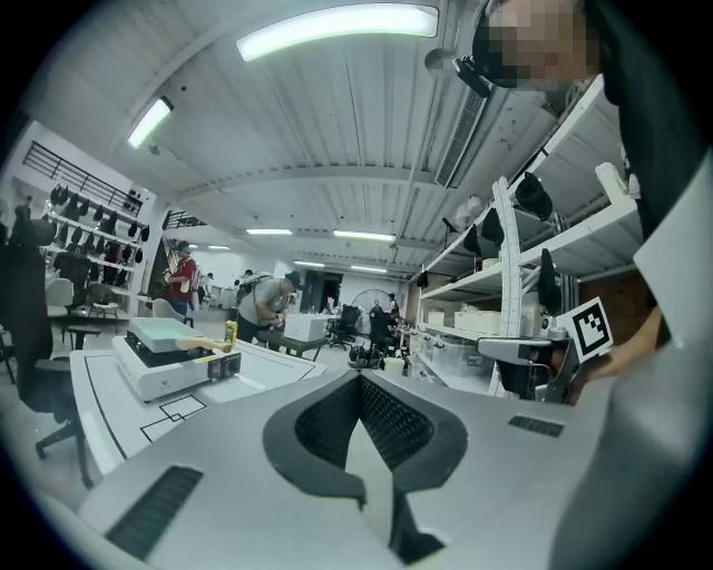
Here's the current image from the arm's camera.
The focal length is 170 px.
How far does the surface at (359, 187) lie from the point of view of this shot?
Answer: The depth is 2341 mm.
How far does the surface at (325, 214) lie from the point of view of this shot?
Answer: The depth is 3234 mm.
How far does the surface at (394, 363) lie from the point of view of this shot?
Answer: The depth is 2552 mm.
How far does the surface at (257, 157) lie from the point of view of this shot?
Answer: The depth is 1812 mm.
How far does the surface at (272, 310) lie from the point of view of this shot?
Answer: The depth is 1962 mm.
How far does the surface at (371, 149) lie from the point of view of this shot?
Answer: The depth is 1640 mm.
